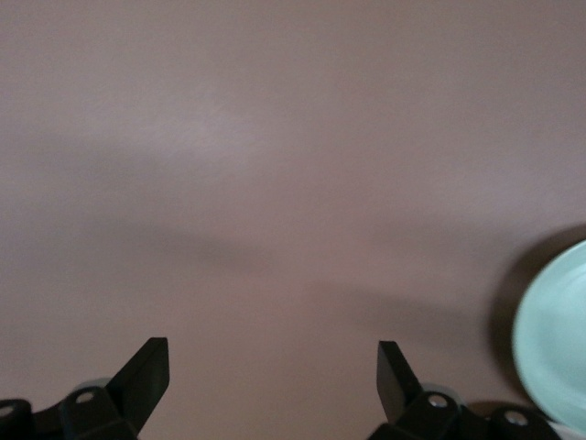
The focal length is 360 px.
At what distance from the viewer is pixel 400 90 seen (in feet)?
1.084

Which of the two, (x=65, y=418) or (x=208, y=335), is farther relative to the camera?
(x=208, y=335)

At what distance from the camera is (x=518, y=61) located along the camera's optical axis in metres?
0.315

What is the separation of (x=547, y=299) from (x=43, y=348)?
54.0 centimetres

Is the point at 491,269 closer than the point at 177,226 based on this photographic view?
Yes

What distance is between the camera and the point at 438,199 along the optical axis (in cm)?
33.7

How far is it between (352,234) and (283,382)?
0.176m

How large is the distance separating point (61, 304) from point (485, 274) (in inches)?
17.95

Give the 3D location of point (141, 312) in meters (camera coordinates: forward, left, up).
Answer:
(0.390, 0.170, -0.097)

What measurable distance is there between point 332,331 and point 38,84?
405 mm

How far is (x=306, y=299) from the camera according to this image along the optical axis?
0.365 m

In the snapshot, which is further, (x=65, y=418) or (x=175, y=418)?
(x=175, y=418)

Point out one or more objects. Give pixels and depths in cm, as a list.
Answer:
- mint plate [554, 339]: 33.0 cm

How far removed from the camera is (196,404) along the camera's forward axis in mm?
394

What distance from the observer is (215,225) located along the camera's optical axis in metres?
0.368

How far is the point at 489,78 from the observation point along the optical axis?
1.048 ft

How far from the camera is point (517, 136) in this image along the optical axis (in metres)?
0.322

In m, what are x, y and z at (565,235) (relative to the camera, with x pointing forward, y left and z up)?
(0.326, -0.250, -0.010)
